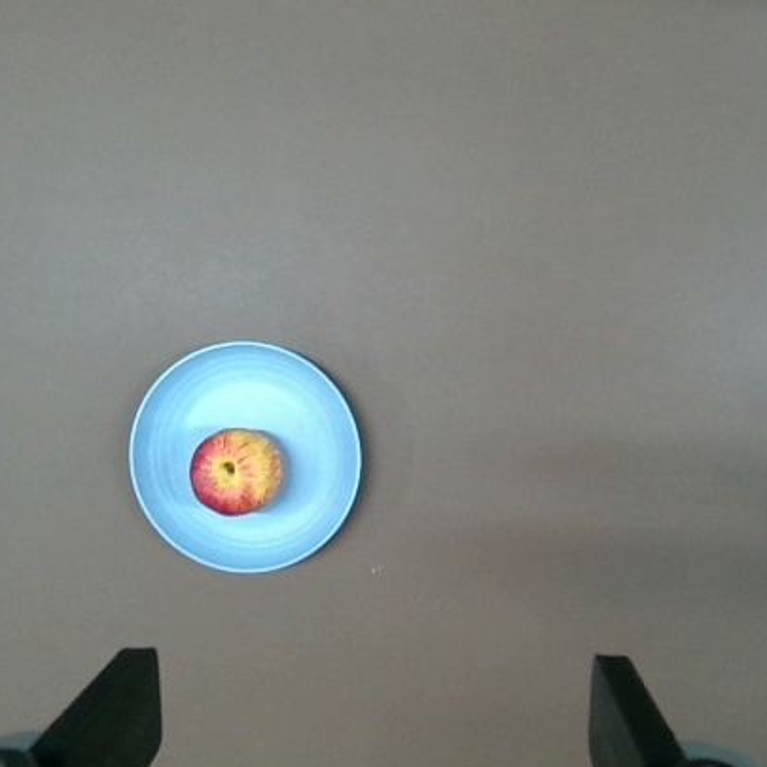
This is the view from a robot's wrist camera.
Input: If the image were mirrored left to right before planning, on which side, left or right, would the apple appear?
Output: right
Input: To keep the apple in view, which half of the photo should you cover, the left or right?
Output: right
